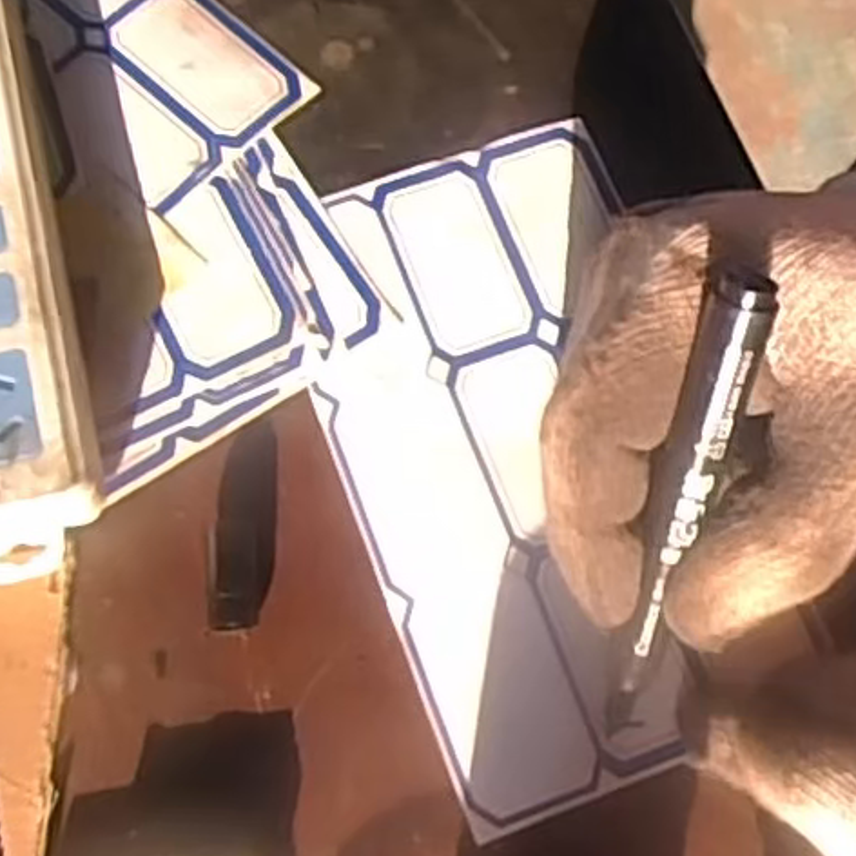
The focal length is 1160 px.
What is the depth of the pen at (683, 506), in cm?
28.5
